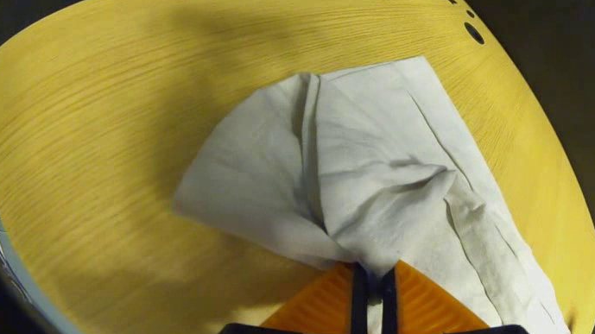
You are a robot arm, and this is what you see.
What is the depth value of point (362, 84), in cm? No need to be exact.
Somewhere near 18cm.
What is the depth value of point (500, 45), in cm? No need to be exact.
Somewhere near 44cm.
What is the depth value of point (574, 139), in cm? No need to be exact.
Somewhere near 38cm.
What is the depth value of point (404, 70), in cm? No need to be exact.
Somewhere near 21cm.
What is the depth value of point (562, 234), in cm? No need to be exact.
Somewhere near 28cm.
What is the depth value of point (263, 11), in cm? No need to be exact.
Somewhere near 16cm.
